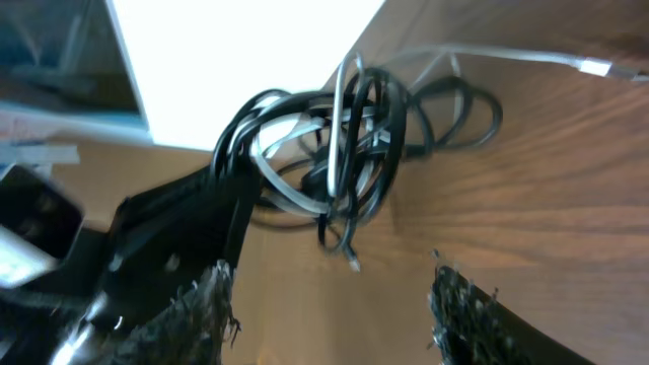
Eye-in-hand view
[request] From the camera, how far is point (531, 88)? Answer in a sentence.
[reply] It's roughly 9.0 inches from the lens.
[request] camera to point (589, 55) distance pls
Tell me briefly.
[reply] 7.7 inches or so.
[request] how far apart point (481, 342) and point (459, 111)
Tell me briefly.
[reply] ~10.3 inches
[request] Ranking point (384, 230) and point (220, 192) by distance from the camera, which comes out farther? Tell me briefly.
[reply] Point (384, 230), by depth.
